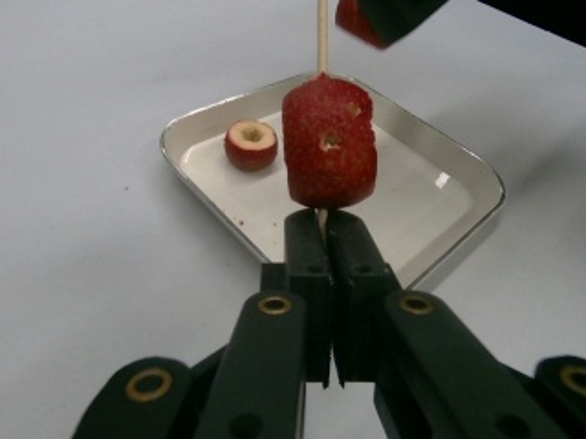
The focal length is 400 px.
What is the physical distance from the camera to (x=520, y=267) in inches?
8.27

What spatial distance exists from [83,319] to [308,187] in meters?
0.115

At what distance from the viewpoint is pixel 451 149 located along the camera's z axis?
24.4cm

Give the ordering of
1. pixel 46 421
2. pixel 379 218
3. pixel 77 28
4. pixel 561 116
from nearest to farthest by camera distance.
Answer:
pixel 46 421 < pixel 379 218 < pixel 77 28 < pixel 561 116

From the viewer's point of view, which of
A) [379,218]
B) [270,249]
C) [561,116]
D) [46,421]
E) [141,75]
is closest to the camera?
[46,421]

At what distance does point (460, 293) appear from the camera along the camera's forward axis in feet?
0.631

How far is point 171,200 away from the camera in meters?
0.203

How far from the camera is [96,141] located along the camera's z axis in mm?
223

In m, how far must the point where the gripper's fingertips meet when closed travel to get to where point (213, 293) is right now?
0.074

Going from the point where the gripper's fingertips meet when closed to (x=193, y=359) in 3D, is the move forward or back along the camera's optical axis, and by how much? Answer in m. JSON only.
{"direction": "forward", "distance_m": 0.037}

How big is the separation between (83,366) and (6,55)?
0.241 metres

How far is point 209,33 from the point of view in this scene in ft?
1.088

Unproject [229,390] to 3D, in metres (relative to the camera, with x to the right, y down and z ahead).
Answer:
(-0.008, 0.022, 0.052)

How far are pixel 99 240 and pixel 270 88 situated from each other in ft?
0.459

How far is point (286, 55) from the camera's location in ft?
1.069

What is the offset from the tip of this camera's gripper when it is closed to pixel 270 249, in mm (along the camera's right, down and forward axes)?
(-16, 7, 75)

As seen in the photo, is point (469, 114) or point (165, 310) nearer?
point (165, 310)

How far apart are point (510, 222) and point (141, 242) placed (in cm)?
20.2

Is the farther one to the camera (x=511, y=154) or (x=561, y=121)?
(x=561, y=121)

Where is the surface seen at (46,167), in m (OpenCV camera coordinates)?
(-0.130, -0.028, 0.204)

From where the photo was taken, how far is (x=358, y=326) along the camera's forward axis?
0.251 ft

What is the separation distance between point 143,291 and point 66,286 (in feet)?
0.104

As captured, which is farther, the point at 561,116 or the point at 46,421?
the point at 561,116

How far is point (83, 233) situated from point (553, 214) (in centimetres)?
26.2

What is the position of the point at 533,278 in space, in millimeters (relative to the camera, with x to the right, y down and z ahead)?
(123, 30, 206)

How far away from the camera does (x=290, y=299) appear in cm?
7.3

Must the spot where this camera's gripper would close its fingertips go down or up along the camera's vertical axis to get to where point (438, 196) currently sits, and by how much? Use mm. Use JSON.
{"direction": "up", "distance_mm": 21}
